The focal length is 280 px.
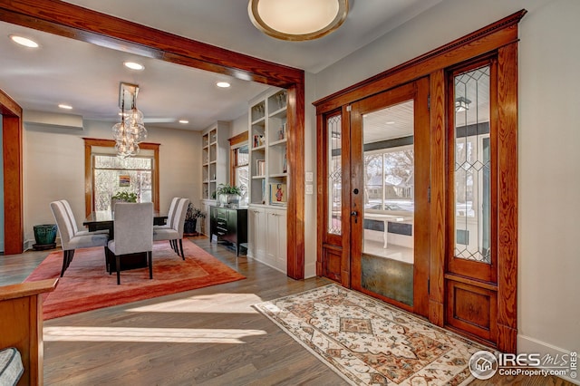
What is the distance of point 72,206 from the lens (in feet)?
19.7

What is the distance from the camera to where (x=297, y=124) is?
3.54 m

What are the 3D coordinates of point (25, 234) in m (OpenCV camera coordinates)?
(-5.19, 0.81, 5.49)

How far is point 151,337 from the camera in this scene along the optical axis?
220 centimetres

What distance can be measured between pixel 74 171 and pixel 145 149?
1.48 meters

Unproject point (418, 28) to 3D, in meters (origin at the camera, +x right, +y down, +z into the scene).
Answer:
(1.14, -1.46, 2.48)

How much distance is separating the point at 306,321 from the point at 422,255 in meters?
1.17

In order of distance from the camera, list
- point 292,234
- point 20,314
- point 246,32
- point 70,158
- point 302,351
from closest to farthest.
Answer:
1. point 20,314
2. point 302,351
3. point 246,32
4. point 292,234
5. point 70,158

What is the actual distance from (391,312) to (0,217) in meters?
6.83

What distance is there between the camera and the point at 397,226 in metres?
2.76

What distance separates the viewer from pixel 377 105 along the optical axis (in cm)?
286

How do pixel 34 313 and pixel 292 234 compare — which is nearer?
pixel 34 313

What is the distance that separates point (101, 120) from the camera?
20.5ft

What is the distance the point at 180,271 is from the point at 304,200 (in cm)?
203

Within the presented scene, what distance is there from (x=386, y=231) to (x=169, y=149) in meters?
6.00

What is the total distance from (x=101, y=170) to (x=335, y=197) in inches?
224

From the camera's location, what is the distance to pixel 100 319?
8.19 feet

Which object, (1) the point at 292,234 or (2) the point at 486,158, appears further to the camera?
(1) the point at 292,234

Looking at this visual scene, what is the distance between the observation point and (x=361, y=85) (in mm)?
3002

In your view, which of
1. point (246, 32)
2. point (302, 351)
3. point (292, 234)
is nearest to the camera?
point (302, 351)

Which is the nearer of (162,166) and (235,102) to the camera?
(235,102)

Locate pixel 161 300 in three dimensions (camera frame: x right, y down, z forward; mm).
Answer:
(-1343, 1125, 2928)

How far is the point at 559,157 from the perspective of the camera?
1.71 m
